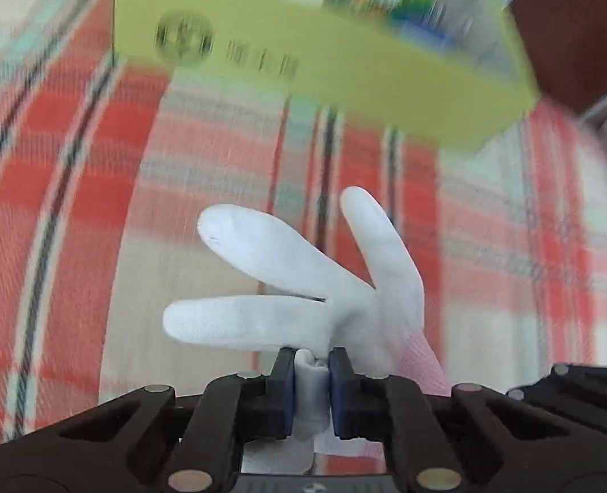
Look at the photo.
### Compute the depth of the yellow-green box at [320, 40] in camera coordinates. Use cm.
21.5

### Work out which of pixel [582, 391] and the white knit glove at [320, 291] is closer to the camera.
pixel [582, 391]

### Seen from the camera, which is farther off, pixel [490, 233] or pixel [95, 284]?
pixel [490, 233]

### Estimate the extra distance from the camera to pixel [481, 172] compared with pixel [375, 179]. Use cm.
4.5

### Depth reading at pixel [225, 425]? Use cm.
7.7

### Estimate the camera's range to pixel [601, 108]. Use cm.
42.5

